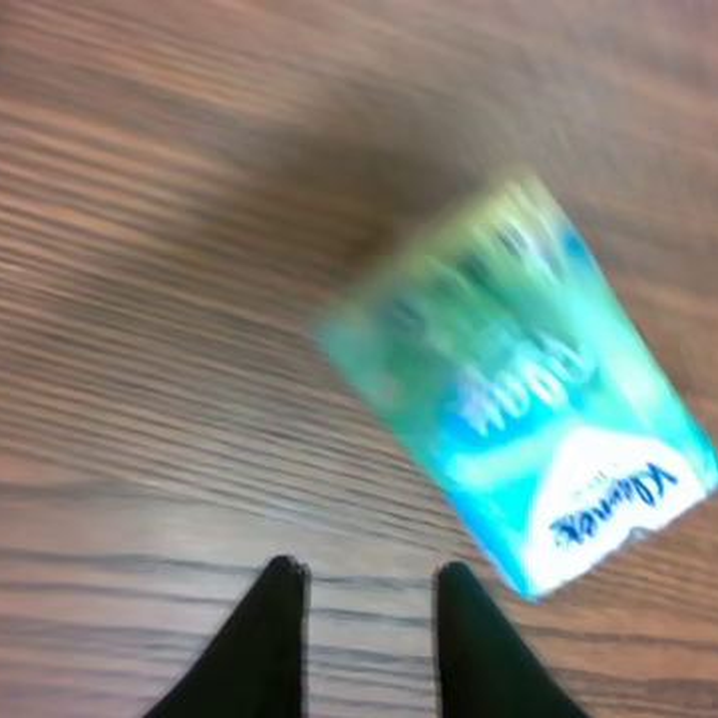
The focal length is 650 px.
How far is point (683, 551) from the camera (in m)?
0.16
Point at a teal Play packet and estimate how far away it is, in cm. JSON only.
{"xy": [483, 342], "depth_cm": 11.3}
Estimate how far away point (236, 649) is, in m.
0.07
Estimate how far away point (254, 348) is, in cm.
14.8
